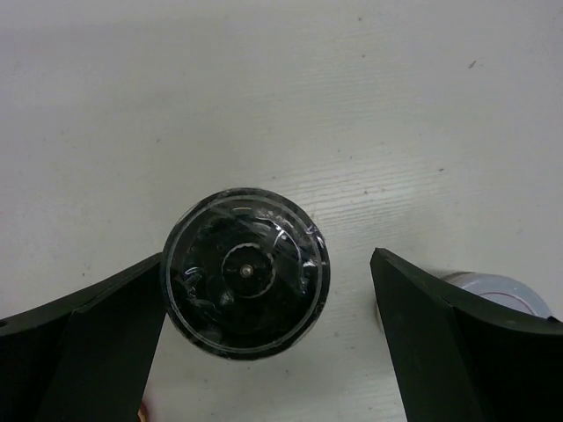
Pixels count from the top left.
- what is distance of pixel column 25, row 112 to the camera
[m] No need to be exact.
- 0.27 meters
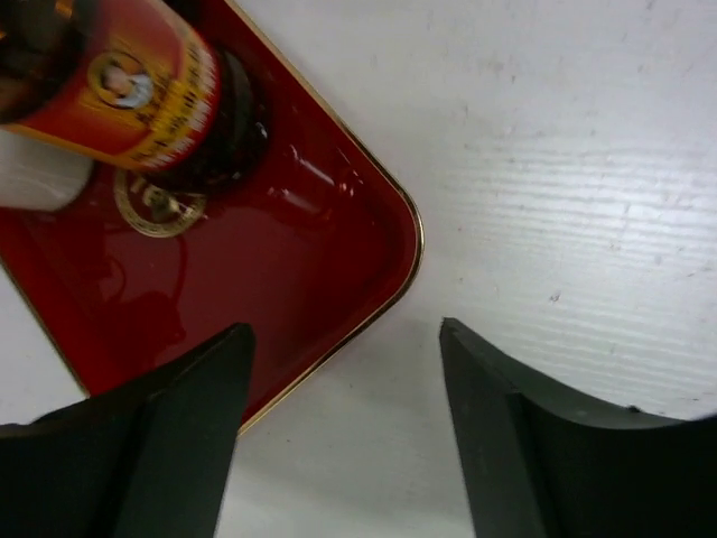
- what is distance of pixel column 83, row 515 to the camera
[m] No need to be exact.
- 0.06 meters
